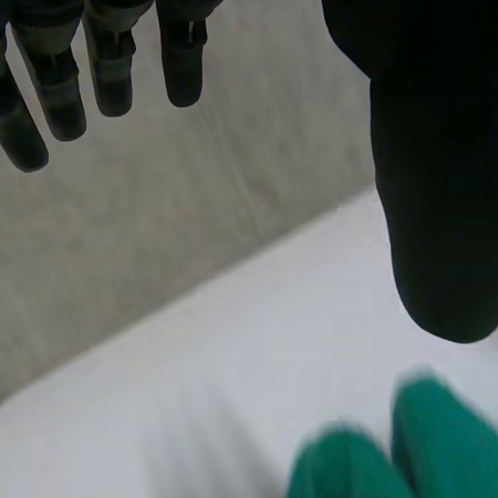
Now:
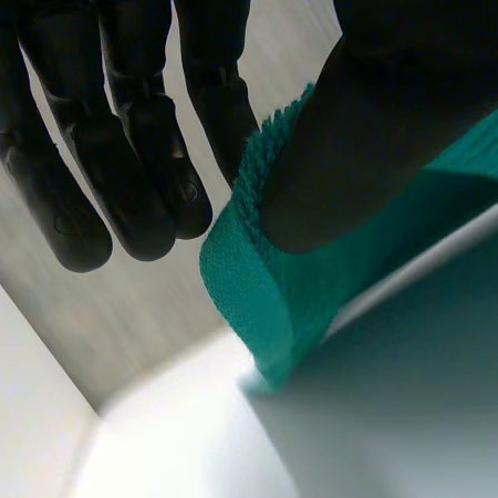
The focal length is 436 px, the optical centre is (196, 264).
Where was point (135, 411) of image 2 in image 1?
[21, 412]
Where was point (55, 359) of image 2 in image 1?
out of view
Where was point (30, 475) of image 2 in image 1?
out of view
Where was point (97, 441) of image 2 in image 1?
out of view
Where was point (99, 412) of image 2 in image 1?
out of view
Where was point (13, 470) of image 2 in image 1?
out of view
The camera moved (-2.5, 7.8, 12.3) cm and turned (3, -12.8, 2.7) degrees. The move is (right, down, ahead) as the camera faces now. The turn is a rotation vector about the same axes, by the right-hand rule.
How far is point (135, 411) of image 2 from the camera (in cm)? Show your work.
In image 1: (21, 412)
Lens distortion: small
With the camera's turn undone = (21, 412) rotated by (-3, 12.8, -2.7) degrees = (131, 434)
Parallax in y = 434 - 411 = 23 px
Pixels from centre = 434 - 264 = 170 px
Depth = (focal length * move down - pixels from centre * move ahead) / parallax = (436 * 7.8 - 170 * 12.3) / 23 = (3400.8 - 2091) / 23 = 1309.8 / 23 = 56.9 cm
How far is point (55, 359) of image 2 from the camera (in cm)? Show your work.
In image 1: out of view, so can't triangulate
Estimated depth: about 63.9 cm
